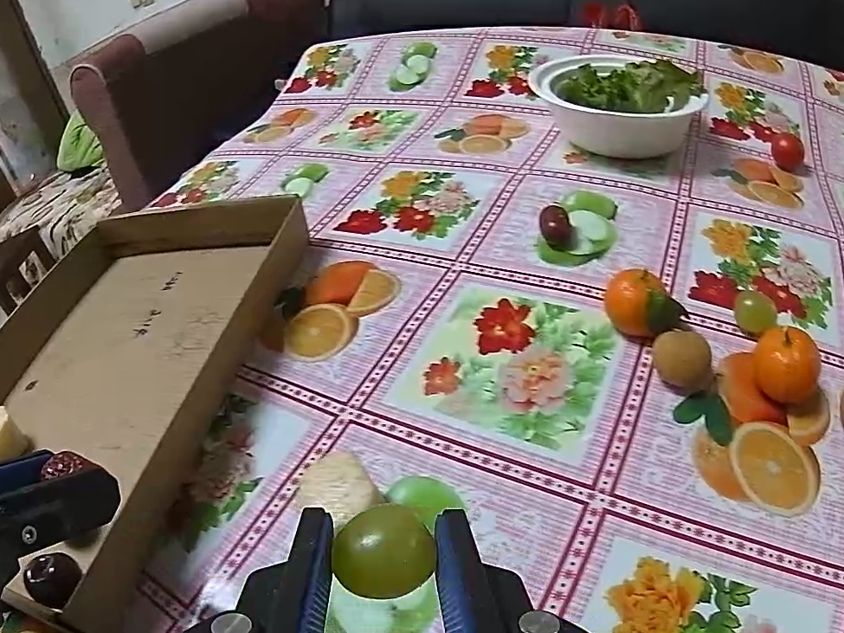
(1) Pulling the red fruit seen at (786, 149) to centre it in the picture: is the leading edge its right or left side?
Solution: left
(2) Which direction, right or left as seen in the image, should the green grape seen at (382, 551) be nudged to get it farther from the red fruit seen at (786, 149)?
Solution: left
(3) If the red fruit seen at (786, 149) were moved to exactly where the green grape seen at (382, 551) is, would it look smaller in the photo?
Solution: no
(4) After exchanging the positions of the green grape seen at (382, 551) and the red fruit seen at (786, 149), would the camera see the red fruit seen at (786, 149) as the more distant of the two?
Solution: no
